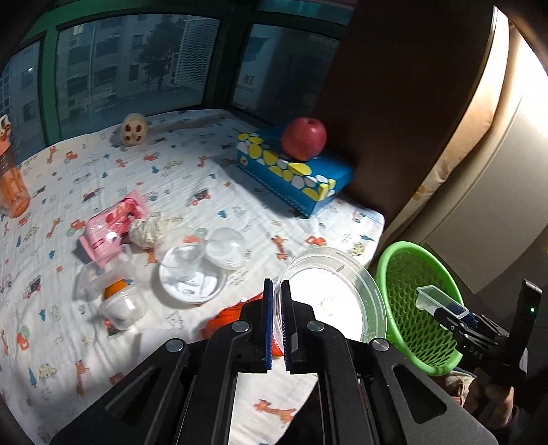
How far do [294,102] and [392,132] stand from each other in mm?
643

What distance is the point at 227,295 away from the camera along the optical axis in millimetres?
271

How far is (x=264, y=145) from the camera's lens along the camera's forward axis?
1.305 feet

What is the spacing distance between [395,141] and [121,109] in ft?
2.468

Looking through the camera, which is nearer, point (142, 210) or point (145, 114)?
point (142, 210)

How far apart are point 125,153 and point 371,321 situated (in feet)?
1.984

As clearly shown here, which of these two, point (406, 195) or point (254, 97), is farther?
point (254, 97)

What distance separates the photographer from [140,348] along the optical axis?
0.183 m

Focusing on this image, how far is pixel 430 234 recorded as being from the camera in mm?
608

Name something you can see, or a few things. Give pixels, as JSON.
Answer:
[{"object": "green-framed window", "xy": [130, 65]}]

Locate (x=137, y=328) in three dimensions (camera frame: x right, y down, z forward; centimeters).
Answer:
(-17.0, 11.9, 20.3)

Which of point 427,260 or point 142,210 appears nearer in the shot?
point 142,210

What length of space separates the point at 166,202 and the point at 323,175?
29.2cm

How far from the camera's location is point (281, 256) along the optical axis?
1.096 feet

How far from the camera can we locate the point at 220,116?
2.117 feet

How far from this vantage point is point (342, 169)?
0.406m

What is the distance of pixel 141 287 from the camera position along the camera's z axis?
24.1 centimetres

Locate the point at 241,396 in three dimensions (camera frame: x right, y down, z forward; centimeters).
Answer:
(-3.6, 18.4, 18.5)
